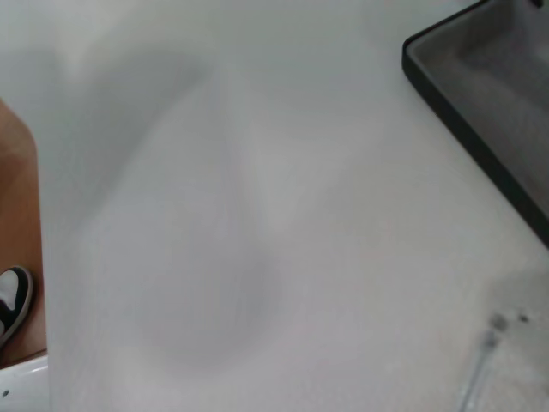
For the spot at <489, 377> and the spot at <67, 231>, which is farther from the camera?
spot at <67, 231>
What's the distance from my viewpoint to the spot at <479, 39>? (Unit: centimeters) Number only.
24.2
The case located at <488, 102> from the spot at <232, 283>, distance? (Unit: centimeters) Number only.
13.6
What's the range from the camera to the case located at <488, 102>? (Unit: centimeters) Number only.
23.0
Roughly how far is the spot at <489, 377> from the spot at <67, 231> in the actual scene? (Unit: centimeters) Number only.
18.9
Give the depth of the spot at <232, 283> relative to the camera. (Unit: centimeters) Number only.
22.1
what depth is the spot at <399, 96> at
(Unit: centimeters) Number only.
24.4
